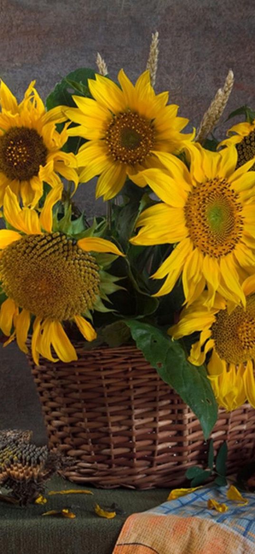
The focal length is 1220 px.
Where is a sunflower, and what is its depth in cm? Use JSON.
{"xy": [123, 130], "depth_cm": 155.2}
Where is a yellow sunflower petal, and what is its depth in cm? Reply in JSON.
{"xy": [173, 266], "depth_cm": 147.8}
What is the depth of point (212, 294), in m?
1.497
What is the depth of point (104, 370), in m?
1.622
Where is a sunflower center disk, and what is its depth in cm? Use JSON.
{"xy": [214, 218], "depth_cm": 149.5}
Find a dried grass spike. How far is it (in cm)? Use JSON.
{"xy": [215, 109], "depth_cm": 154.2}
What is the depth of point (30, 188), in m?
1.587
